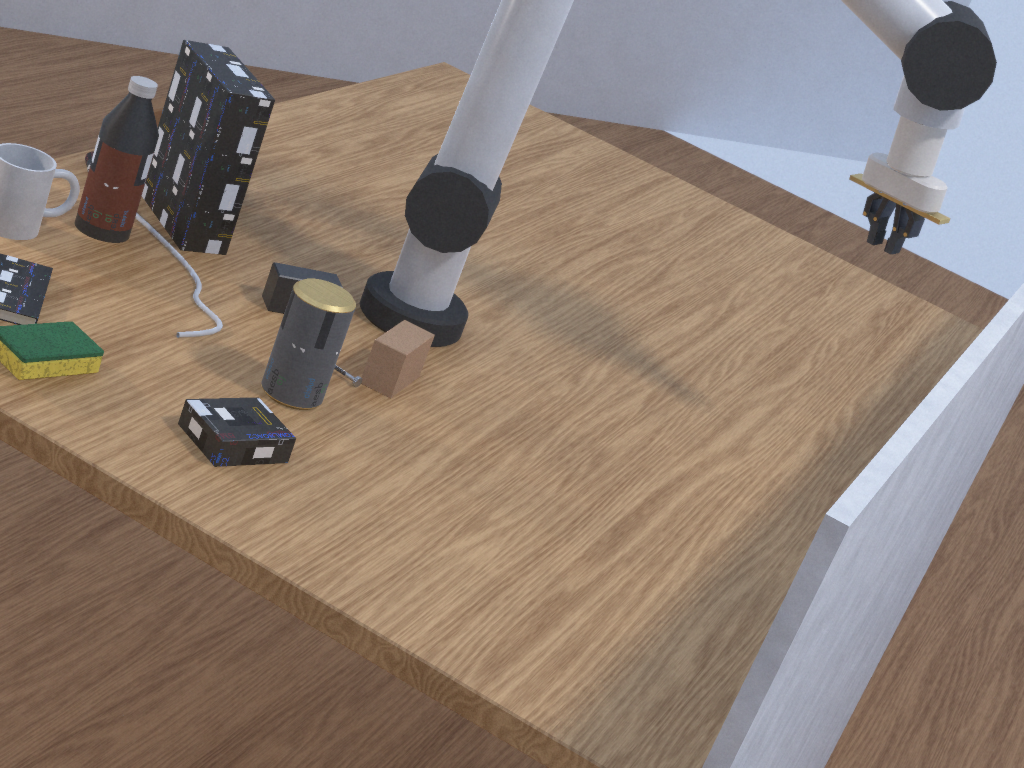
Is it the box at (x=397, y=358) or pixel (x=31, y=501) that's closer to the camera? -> the box at (x=397, y=358)
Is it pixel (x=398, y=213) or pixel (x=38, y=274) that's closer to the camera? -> pixel (x=38, y=274)
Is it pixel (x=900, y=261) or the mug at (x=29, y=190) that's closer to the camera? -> the mug at (x=29, y=190)
